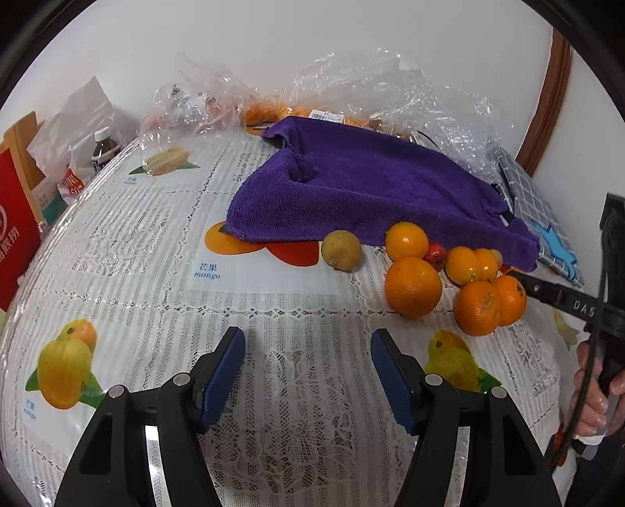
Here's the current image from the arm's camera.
(1) Ignore everything else; how wide is the yellow-green fruit (centimetres)?
Solution: Roughly 2.9 centimetres
(2) Estimate how far from the lens the yellow-green fruit is. Use centimetres.
Solution: Roughly 15.2 centimetres
